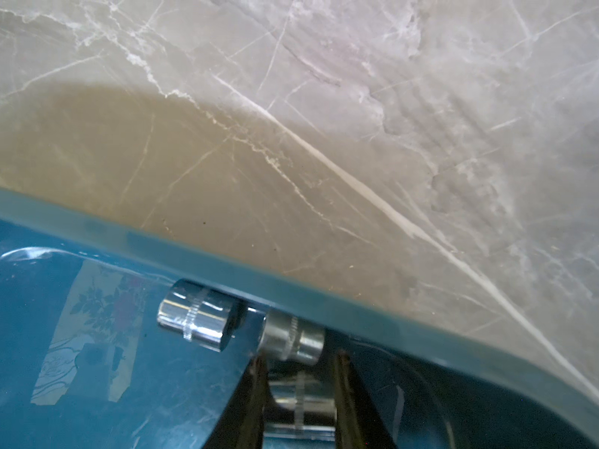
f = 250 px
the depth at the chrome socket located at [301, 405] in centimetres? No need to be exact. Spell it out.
Eight centimetres.
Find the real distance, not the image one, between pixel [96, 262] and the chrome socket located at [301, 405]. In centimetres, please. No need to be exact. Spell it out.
Ten centimetres.
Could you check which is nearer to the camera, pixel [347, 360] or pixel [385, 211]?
Pixel [347, 360].
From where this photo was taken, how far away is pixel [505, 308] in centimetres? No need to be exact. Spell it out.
Eleven centimetres.
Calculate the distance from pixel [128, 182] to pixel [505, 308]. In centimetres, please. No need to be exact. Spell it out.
Eighteen centimetres.
